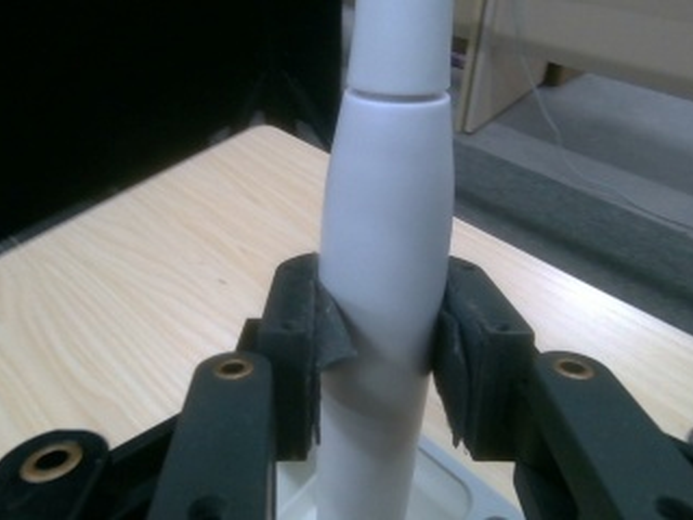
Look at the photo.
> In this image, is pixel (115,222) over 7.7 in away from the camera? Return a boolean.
True
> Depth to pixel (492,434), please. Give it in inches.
3.1
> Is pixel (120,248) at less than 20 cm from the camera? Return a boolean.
False
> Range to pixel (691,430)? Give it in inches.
12.3
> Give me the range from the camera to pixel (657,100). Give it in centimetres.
184.9
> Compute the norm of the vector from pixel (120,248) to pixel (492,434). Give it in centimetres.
43.3
